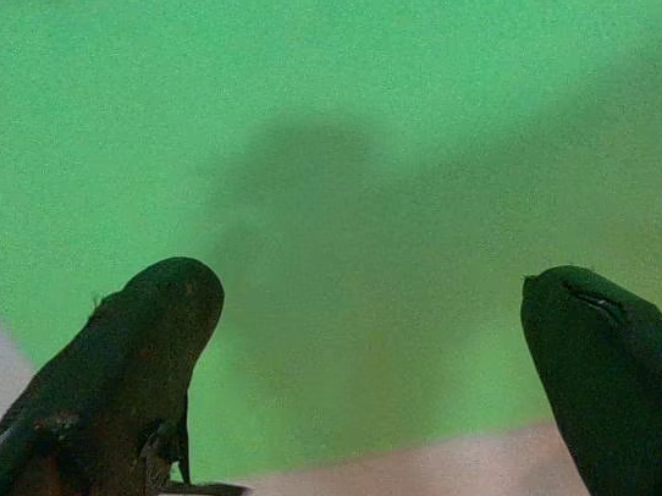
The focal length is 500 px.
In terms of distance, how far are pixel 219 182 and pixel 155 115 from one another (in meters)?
0.03

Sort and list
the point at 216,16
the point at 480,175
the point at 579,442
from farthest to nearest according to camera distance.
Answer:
the point at 480,175 > the point at 216,16 > the point at 579,442

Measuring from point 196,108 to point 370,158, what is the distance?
0.07 m

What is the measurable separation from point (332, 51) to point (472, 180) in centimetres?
7.5

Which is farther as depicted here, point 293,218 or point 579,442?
point 293,218

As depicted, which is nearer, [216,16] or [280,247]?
[216,16]

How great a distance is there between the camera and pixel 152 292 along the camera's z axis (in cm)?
8.1

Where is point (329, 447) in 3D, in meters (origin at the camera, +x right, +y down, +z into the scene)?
(-0.001, 0.120, 0.298)

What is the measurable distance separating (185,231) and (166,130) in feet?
0.14

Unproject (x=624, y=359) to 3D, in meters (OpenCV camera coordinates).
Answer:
(0.041, 0.016, 0.070)

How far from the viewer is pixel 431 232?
210 millimetres

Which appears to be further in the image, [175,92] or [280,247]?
[280,247]

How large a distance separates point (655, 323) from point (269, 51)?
0.440 ft

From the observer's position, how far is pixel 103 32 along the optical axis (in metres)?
0.15

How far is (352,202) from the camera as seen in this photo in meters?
0.20

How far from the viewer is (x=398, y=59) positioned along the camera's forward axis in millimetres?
168

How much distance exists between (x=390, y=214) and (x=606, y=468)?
139 millimetres

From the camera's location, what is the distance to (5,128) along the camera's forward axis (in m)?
0.17

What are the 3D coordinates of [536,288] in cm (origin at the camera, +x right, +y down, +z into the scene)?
(3.9, 0.8, 9.5)

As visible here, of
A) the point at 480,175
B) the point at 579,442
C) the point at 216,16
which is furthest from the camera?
the point at 480,175

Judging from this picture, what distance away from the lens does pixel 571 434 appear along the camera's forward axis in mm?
81

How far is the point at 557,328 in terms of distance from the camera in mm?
87

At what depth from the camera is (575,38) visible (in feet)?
0.56
